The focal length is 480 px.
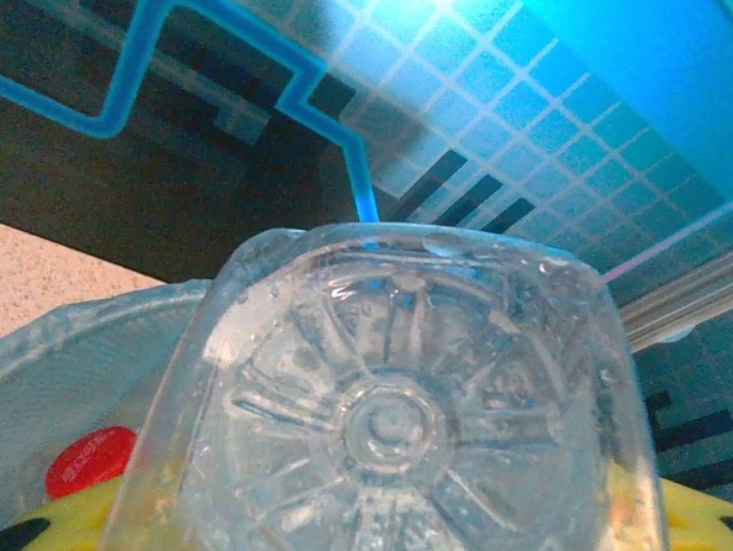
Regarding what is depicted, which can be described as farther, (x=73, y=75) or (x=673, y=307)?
(x=673, y=307)

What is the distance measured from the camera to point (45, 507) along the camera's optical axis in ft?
0.22

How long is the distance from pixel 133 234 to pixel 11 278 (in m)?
0.11

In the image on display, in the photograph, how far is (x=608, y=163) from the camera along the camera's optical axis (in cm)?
39.7

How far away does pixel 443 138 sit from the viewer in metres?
0.38

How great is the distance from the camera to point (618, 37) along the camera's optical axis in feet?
1.05

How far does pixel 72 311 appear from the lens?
6.20 inches

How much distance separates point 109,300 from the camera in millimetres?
168

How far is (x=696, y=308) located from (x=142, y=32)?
1.820ft

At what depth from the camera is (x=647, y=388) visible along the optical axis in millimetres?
521

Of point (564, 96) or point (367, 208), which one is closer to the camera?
point (564, 96)

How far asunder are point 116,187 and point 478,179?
0.31 metres

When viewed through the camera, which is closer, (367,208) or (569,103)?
(569,103)

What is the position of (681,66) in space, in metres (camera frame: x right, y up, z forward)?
(0.219, 0.145, 0.333)

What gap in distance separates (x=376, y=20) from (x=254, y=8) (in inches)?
3.04

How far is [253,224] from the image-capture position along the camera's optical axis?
0.45 metres

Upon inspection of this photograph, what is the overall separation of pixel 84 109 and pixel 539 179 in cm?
36.1

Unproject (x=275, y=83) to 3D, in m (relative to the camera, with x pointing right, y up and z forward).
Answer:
(-0.064, 0.136, 0.344)

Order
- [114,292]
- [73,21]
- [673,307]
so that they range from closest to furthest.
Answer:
[73,21]
[114,292]
[673,307]

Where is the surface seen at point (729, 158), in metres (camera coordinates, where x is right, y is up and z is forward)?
(0.297, 0.095, 0.390)

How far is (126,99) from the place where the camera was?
0.35 metres

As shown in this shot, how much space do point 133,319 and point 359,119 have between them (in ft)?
0.81

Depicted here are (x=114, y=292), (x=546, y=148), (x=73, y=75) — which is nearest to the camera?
(x=73, y=75)
